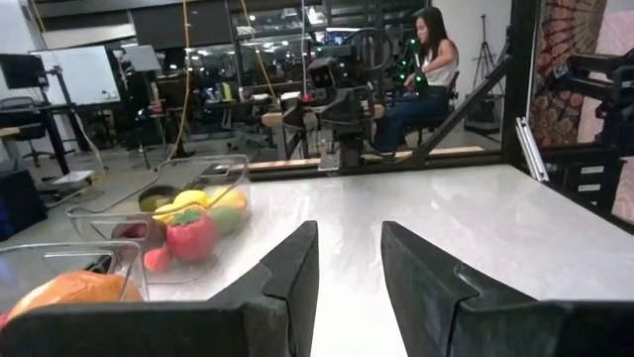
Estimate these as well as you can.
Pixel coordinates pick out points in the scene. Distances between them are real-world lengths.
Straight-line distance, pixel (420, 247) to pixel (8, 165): 403.9 cm.
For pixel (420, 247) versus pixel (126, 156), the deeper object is pixel (126, 156).
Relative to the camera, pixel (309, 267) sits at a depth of 7.9 cm.
